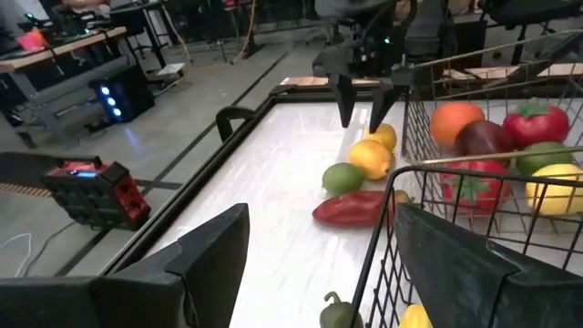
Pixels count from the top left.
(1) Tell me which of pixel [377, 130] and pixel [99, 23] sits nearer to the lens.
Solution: Pixel [377, 130].
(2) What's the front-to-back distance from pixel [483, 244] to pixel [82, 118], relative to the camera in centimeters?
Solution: 280.1 cm.
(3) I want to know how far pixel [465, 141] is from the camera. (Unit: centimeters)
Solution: 37.2 cm.
